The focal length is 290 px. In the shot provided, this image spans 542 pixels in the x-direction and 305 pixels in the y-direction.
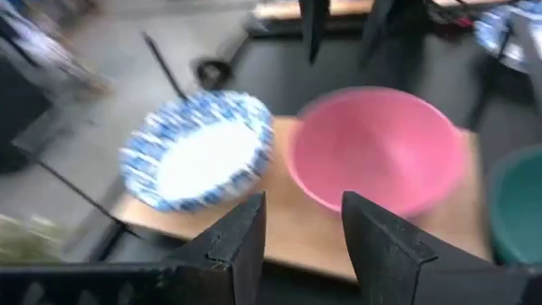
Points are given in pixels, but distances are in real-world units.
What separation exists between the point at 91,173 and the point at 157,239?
1.873 meters

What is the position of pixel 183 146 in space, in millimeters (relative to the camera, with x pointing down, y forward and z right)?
(-8, 407, -122)

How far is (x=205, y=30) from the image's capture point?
9.965 ft

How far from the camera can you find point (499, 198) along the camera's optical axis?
0.273m

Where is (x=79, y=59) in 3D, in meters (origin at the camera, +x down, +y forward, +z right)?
(-1.042, 3.278, -2.147)

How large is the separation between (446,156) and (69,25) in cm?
513.6

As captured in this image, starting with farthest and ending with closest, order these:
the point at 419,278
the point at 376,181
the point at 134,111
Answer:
the point at 134,111
the point at 376,181
the point at 419,278

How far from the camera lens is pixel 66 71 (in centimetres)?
298.2

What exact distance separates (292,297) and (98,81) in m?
3.124

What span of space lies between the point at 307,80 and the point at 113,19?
433.3cm

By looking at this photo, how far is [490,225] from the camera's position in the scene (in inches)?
9.66

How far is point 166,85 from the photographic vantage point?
8.214 ft

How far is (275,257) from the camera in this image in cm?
29.3

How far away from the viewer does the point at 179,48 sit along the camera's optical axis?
113.94 inches

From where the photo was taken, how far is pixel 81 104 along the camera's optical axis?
260.2 cm

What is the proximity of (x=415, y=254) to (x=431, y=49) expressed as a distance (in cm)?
55.9

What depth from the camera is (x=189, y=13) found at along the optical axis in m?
3.452

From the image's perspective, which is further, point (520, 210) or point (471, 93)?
point (471, 93)

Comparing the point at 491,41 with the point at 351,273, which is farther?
the point at 491,41

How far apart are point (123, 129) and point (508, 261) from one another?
2.391 meters

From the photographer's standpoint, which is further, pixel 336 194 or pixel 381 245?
pixel 336 194

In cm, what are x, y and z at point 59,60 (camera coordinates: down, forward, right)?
(-94.1, 299.4, -216.1)

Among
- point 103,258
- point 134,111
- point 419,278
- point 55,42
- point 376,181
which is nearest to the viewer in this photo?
point 419,278
